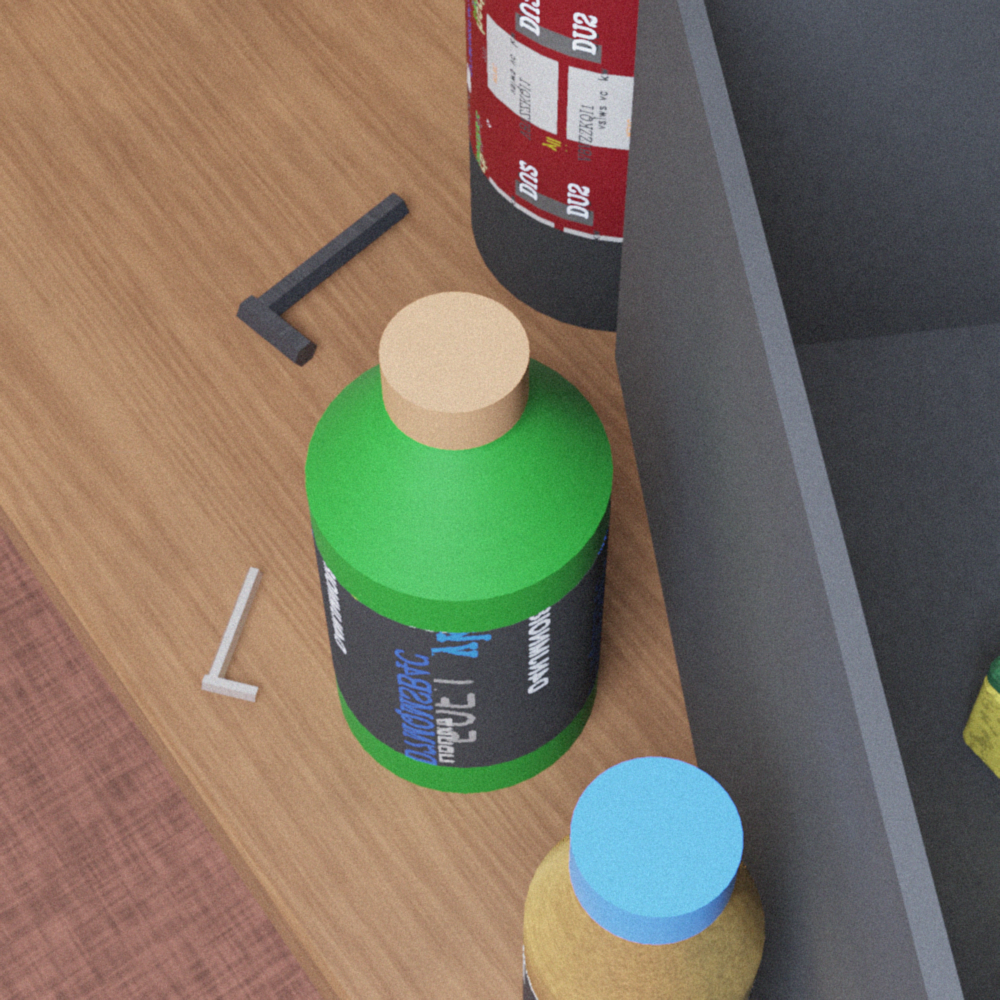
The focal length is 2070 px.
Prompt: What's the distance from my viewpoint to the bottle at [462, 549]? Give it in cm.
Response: approximately 43 cm

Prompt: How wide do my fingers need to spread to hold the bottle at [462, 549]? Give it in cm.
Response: approximately 6 cm

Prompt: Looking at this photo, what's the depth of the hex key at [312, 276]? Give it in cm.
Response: approximately 59 cm

